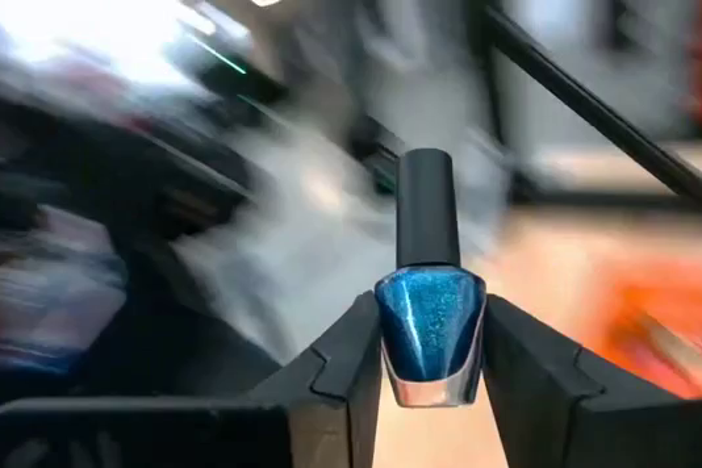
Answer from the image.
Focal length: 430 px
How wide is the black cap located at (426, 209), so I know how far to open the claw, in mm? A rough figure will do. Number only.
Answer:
15
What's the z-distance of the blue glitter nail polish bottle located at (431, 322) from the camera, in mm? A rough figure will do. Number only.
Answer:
90
